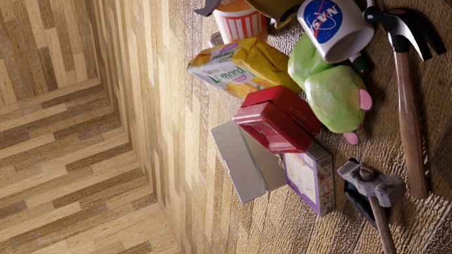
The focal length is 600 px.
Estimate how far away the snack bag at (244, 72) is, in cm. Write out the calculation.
Edges: (187, 69), (289, 59)
True span ≈ 21.0 cm
Span in pixels = √((289 - 187)² + (69 - 59)²) = 102 px
Depth = focal length × true span / span in pixels = 600 × 21.0 / 102 = 123.5 cm
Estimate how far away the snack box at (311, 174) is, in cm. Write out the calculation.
Edges: (312, 142), (326, 214)
True span ≈ 15.8 cm
Span in pixels = √((326 - 312)² + (214 - 142)²) = 73 px
Depth = focal length × true span / span in pixels = 600 × 15.8 / 73 = 129.9 cm
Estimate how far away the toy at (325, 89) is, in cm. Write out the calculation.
Edges: (290, 52), (370, 110)
True span ≈ 17.1 cm
Span in pixels = √((370 - 290)² + (110 - 52)²) = 99 px
Depth = focal length × true span / span in pixels = 600 × 17.1 / 99 = 103.6 cm
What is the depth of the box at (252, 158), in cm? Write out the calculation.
Edges: (228, 120), (260, 196)
True span ≈ 19.8 cm
Span in pixels = √((260 - 228)² + (196 - 120)²) = 82 px
Depth = focal length × true span / span in pixels = 600 × 19.8 / 82 = 144.9 cm
